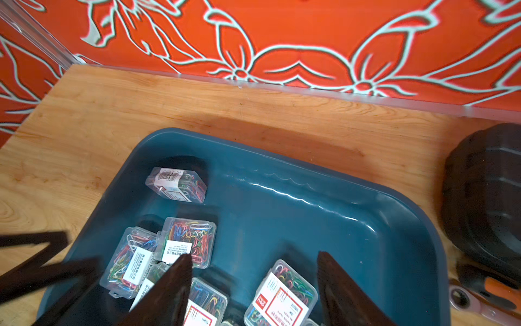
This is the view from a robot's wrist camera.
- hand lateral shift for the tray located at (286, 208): right 4 centimetres
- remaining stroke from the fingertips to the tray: 13 centimetres
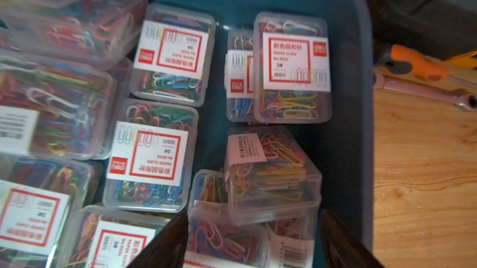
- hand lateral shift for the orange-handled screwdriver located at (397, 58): right 13 centimetres
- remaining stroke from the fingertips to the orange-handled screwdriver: 11 centimetres
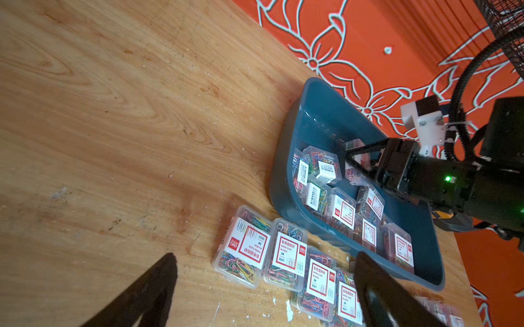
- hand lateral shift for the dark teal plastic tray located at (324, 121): right 13 centimetres
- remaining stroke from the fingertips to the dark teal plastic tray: 32 centimetres
